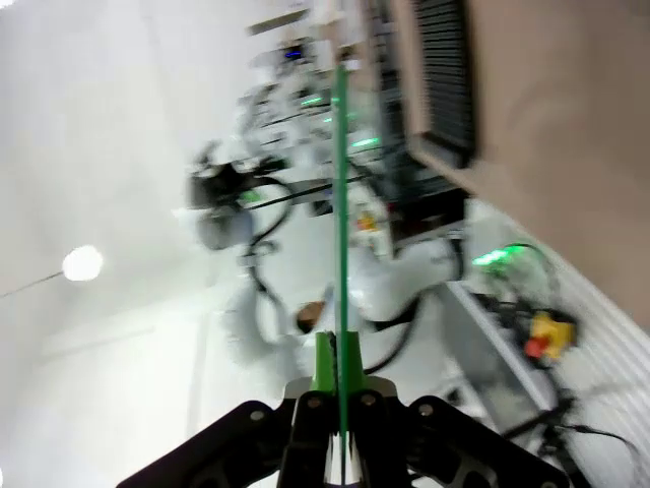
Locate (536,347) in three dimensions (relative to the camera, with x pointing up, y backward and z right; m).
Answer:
(-0.190, -0.622, 0.415)

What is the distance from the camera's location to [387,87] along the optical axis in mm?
1600

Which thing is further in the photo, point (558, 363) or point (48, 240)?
point (48, 240)

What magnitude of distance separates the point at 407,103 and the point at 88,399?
385.8cm

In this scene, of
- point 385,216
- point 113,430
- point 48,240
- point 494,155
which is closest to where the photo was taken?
point 494,155

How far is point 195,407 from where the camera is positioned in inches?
112.34

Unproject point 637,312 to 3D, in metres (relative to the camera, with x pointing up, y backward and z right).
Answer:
(-0.070, -0.301, 0.353)

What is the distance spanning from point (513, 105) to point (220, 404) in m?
3.095

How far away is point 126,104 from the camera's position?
12.778ft

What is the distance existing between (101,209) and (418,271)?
16.227 ft

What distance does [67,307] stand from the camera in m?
4.438

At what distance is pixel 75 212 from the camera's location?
14.090 feet

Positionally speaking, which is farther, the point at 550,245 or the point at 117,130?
the point at 117,130

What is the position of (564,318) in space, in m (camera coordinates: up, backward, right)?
(-0.142, -0.642, 0.497)

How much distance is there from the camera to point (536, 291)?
0.743 m

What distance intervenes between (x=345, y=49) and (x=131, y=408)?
11.086ft

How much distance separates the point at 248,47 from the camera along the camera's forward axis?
156.46 inches

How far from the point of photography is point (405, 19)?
65.4 cm

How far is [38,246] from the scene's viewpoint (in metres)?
4.238

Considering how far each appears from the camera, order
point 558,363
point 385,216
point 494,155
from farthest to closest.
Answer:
point 385,216 → point 558,363 → point 494,155

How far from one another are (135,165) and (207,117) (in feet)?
3.806

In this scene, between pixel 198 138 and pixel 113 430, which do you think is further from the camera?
pixel 198 138

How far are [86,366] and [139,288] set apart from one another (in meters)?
1.491
